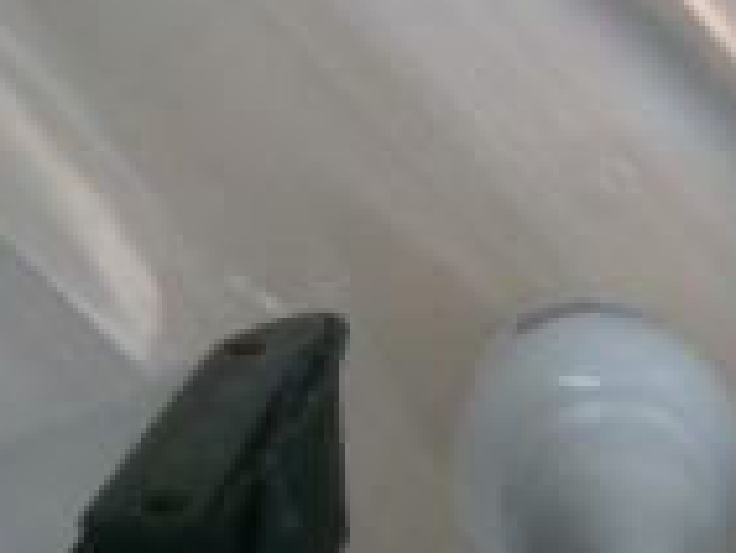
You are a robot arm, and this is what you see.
11 centimeters: is pixel [101, 425] farther than that from the camera?
Answer:
Yes.
What's the camera depth reading for pixel [164, 49]?
Answer:
17 centimeters.
Estimate the distance between the camera and the box floor at [221, 33].
Answer:
17 centimeters.
distance camera pixel [247, 122]
Answer:
17 centimeters.
camera to pixel [602, 242] distance pls
Answer:
16 centimeters.
Give me the range from the camera to pixel [180, 357].
Answer:
17 centimeters.
